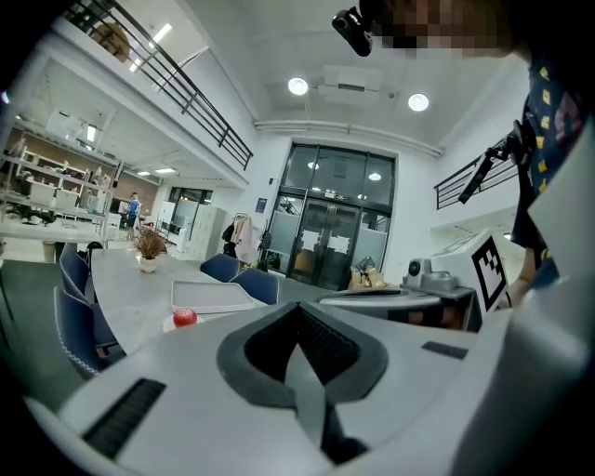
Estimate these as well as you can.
[request] What's the distance to the apple at (186, 317) from the camera position? Roughly is fine.
[reply] Roughly 0.3 m.
[request] What's the distance to the point at (243, 200) from the camera position? Roughly is fine.
[reply] Roughly 4.2 m.
[request] What's the distance to the point at (272, 226) from the camera position? Roughly is fine.
[reply] Roughly 4.3 m.
[request] What's the distance to the point at (400, 193) from the camera position? Roughly is fine.
[reply] Roughly 3.3 m.
[request] What's the distance to the point at (252, 112) from the camera position? Roughly is fine.
[reply] Roughly 3.7 m.
